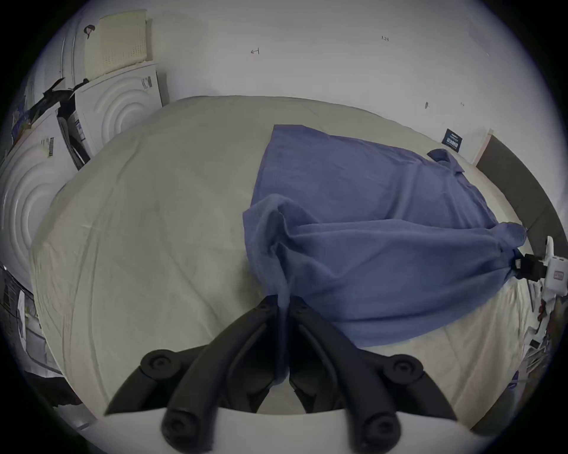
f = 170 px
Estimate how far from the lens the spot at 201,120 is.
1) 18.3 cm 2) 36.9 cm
2
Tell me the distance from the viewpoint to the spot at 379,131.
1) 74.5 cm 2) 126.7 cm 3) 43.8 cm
3
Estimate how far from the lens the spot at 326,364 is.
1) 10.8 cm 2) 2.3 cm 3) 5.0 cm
3
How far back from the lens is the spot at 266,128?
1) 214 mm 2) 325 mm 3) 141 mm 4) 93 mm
2
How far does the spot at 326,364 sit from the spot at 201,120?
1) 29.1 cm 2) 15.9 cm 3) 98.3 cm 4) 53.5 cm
4
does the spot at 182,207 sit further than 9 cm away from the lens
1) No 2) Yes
2
